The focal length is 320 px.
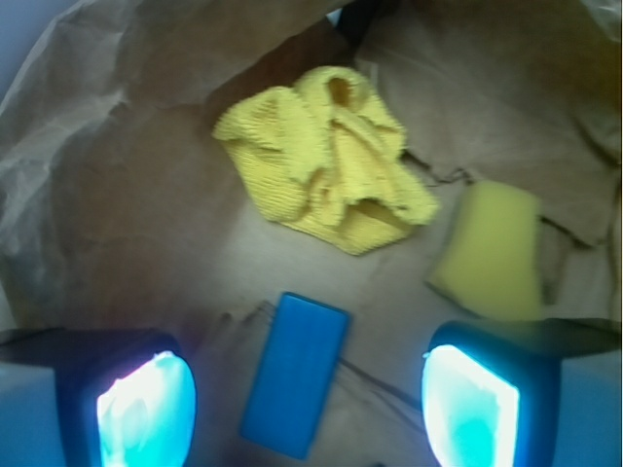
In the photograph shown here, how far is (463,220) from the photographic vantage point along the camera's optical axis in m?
0.127

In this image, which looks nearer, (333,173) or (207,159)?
(333,173)

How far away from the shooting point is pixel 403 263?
0.488 ft

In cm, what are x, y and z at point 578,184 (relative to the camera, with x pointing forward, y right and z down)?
(13.9, 13.3, -2.5)

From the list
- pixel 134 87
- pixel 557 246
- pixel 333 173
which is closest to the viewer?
pixel 134 87

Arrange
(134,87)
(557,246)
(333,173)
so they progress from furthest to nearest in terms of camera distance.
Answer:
(557,246), (333,173), (134,87)

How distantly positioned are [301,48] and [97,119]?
0.341 ft

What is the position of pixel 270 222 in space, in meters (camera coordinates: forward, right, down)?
(0.154, -0.012, -0.008)

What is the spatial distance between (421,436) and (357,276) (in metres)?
0.072

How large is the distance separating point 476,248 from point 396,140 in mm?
53

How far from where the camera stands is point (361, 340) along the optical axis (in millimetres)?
143

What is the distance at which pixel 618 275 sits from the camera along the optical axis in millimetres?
133

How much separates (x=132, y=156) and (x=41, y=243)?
0.053 meters

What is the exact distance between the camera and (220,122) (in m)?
0.123

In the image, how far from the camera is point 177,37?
0.088 m

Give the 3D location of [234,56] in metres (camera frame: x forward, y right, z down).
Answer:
(0.109, -0.021, -0.063)

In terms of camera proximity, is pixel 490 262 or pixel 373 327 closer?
pixel 490 262

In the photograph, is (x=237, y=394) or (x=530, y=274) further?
(x=237, y=394)

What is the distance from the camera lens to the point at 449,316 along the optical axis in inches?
5.64

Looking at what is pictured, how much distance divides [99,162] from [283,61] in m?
0.090

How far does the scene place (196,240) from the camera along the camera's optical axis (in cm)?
14.4

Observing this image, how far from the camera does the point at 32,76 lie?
0.223 ft

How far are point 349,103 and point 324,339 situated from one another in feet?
0.304
